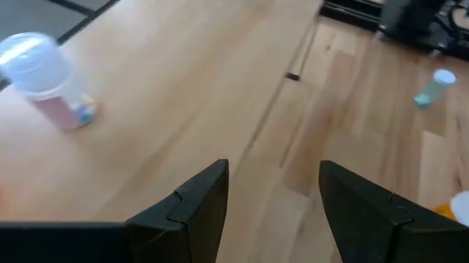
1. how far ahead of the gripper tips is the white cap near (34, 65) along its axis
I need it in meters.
0.058
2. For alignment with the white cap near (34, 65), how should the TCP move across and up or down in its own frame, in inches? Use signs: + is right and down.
[-5.5, -1.5]
